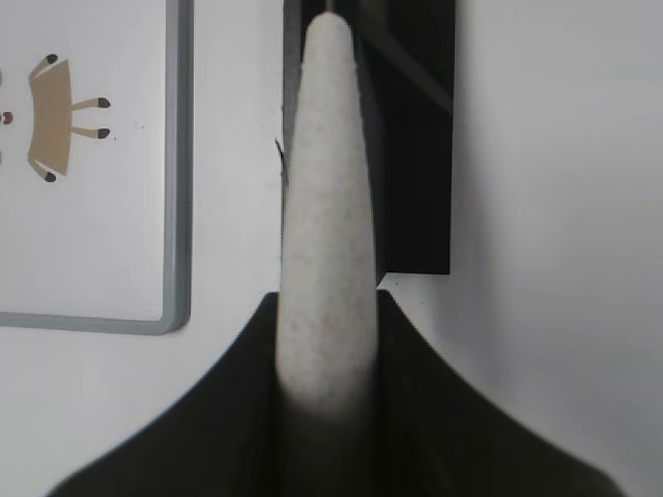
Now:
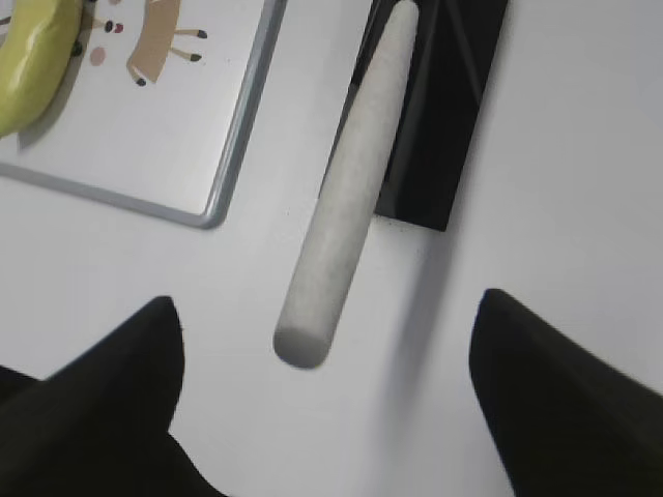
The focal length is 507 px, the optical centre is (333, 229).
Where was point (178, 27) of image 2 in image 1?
[74, 101]
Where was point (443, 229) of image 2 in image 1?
[448, 272]
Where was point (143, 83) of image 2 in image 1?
[52, 178]
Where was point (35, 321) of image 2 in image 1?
[18, 470]
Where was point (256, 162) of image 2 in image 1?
[208, 239]
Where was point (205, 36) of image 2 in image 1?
[108, 105]
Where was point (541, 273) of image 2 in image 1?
[575, 301]
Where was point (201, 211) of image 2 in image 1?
[159, 316]
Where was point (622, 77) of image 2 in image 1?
[625, 34]
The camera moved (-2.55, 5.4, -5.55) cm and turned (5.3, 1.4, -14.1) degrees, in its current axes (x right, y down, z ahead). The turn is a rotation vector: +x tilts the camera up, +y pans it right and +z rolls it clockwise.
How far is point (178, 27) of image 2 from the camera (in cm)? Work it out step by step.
Same point in image 1: (74, 101)
Lens distortion: small
Without the rotation = (74, 101) rotated by (-5.3, -1.4, 14.1) degrees = (98, 89)
Parallax in x = 98 - 178 = -80 px
Pixels from centre = 98 - 333 = -235 px
Depth = (focal length · move right - pixels from centre · move ahead) / parallax = (507 · (-2.55) - (-235) · (-5.55)) / (-80) = (-1292.85 - 1304.25) / (-80) = -2597.1 / (-80) = 32.5 cm
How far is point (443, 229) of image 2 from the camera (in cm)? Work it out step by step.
Same point in image 1: (448, 272)
Lens distortion: small
Without the rotation = (448, 272) rotated by (-5.3, -1.4, 14.1) degrees = (417, 345)
Parallax in y = 345 - 229 = 116 px
Pixels from centre = 345 - 229 = 116 px
Depth = (focal length · move down - pixels from centre · move ahead) / parallax = (507 · 5.4 - 116 · (-5.55)) / 116 = (2737.8 - (-643.8)) / 116 = 3381.6 / 116 = 29.2 cm
